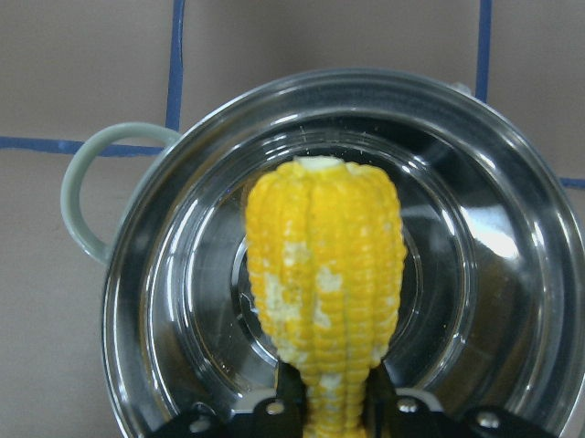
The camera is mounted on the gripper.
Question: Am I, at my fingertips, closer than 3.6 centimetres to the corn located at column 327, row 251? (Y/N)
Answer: N.

